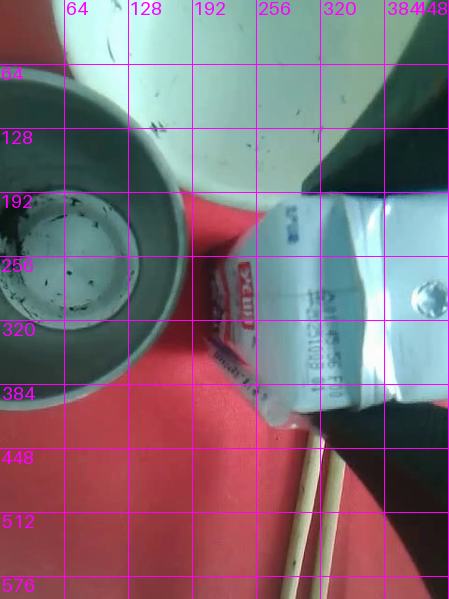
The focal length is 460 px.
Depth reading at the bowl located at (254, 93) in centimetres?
18.7
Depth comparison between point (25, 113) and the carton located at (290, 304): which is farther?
point (25, 113)
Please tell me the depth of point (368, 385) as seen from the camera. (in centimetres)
9.3
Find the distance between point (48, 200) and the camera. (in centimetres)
18.2
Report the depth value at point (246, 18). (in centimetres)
18.4
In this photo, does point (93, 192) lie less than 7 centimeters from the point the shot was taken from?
no
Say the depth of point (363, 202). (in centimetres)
9.4
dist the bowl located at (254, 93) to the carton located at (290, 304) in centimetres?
12.7
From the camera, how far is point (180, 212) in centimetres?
11.1
